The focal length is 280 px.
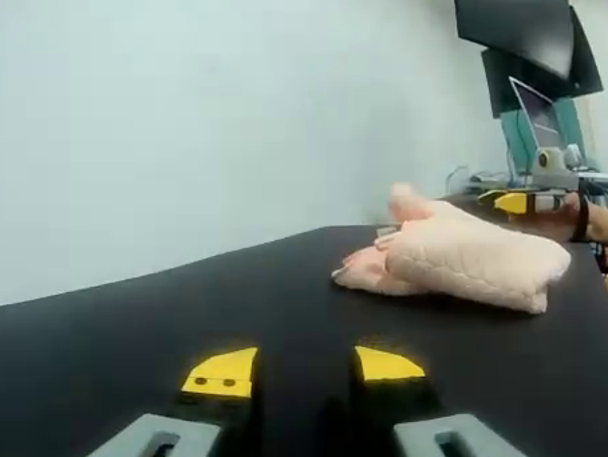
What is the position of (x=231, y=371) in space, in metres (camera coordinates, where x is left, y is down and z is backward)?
(0.028, 0.055, -0.097)

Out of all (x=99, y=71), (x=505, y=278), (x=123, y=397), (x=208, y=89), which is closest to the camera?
(x=123, y=397)

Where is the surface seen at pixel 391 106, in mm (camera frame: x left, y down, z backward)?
(-362, -507, -1066)

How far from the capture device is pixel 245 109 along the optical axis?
2.225 feet

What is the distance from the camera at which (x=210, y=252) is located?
2.081 feet

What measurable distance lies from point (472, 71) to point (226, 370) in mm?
2714

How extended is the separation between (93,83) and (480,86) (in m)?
2.681

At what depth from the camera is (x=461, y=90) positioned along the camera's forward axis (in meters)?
1.648

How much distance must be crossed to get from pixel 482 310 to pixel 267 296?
0.230 m

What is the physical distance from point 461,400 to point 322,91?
90.0cm

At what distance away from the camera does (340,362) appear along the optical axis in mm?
176

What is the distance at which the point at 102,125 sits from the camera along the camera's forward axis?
45.8 cm

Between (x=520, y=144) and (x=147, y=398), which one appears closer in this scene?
(x=147, y=398)

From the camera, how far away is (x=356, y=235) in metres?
0.660

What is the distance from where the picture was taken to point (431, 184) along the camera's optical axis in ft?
4.146

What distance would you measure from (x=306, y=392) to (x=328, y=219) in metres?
0.730

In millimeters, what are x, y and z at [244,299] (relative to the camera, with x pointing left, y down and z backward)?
(70, 83, -322)

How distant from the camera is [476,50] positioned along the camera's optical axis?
194.1 cm

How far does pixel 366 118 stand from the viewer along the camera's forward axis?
3.167 ft

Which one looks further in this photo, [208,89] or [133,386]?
[208,89]

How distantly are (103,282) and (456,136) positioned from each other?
1.818 m

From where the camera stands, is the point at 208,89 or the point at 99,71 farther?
the point at 208,89

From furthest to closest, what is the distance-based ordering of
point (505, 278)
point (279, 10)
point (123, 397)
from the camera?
point (279, 10), point (505, 278), point (123, 397)
